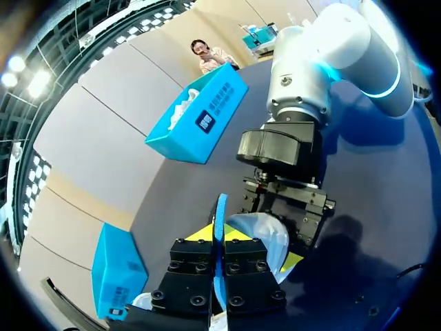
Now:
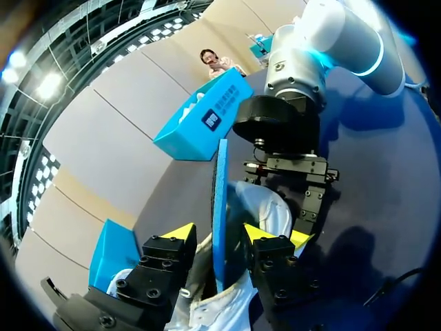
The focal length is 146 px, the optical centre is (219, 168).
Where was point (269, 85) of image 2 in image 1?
[273, 101]
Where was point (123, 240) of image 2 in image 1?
[122, 242]
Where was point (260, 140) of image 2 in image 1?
[264, 174]
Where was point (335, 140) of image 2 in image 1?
[334, 154]
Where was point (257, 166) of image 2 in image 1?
[257, 185]
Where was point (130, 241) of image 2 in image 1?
[129, 243]
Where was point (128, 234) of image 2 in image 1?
[126, 236]
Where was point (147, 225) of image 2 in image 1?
[145, 226]
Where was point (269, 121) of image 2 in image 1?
[276, 162]
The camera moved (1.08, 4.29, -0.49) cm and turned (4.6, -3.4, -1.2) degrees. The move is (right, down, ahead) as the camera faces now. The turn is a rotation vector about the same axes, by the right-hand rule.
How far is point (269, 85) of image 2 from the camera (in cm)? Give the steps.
Match in image 1: (273, 101)
Lens distortion: too large to triangulate
Estimated depth ≈ 16.7 cm
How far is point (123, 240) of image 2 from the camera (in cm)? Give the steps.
Match in image 1: (122, 242)
Lens distortion: too large to triangulate
Estimated depth ≈ 41.4 cm
